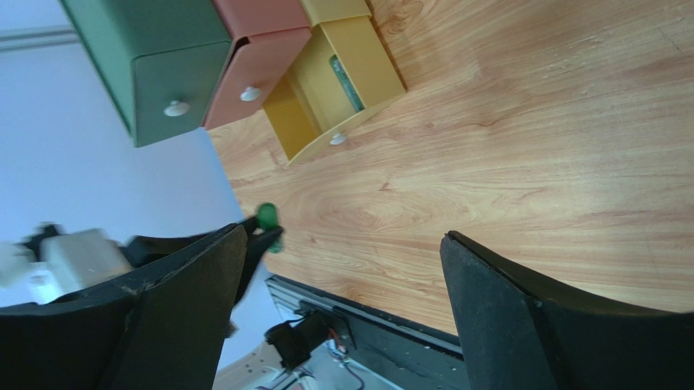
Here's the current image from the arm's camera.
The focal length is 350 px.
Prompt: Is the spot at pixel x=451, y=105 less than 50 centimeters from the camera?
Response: yes

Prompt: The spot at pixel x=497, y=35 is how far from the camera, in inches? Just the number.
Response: 10.1

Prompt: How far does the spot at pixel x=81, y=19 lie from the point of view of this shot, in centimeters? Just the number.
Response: 32.9

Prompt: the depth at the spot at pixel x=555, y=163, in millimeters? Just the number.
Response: 262

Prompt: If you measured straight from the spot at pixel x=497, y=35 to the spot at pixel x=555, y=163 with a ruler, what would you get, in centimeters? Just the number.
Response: 10.6

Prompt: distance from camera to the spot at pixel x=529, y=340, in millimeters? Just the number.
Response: 75

